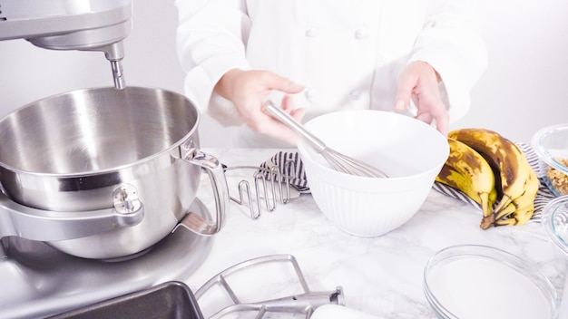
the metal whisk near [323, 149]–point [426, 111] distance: 222 mm
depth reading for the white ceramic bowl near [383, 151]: 1197 mm
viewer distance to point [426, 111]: 1221 mm
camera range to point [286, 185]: 1206 mm
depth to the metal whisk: 1103 mm
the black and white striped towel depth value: 1196 mm
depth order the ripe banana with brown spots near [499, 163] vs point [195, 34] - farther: Point [195, 34]
